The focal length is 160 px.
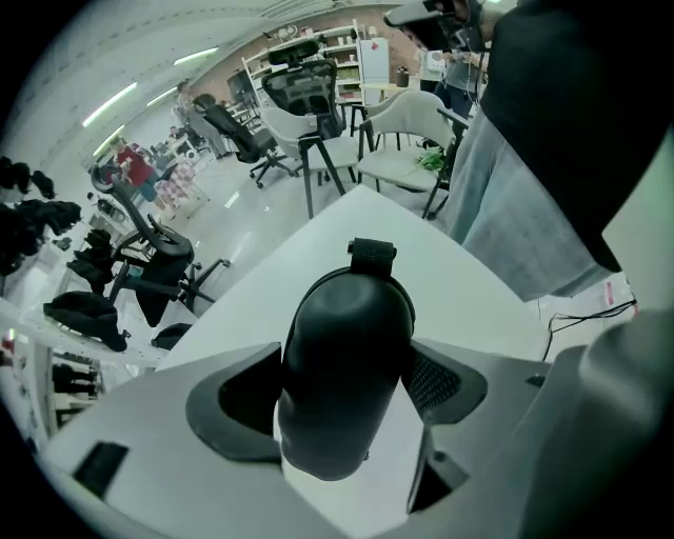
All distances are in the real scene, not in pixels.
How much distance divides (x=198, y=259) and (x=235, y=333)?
5.532 feet

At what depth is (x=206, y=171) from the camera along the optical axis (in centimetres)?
229.0

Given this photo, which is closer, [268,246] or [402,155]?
[402,155]

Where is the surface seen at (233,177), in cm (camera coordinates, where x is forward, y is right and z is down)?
(188.0, -153.6, -129.9)

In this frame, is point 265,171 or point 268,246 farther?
point 265,171

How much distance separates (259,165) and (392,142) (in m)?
1.78

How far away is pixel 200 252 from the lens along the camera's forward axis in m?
1.32

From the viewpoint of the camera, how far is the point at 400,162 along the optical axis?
0.76m

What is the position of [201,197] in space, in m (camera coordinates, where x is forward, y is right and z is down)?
(1.794, -2.017, -1.020)

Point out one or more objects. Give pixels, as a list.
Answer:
- black glasses case (347, 326)

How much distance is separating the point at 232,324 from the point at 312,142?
873 mm

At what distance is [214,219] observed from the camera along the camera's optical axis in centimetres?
151.2

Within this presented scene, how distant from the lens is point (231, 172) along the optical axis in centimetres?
198.7

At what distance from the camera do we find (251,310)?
19.0cm

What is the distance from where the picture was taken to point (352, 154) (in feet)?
2.90

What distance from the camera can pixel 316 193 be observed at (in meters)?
1.41

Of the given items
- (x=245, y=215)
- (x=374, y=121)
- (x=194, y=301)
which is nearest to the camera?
(x=374, y=121)

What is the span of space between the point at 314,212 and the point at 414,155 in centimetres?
86.2
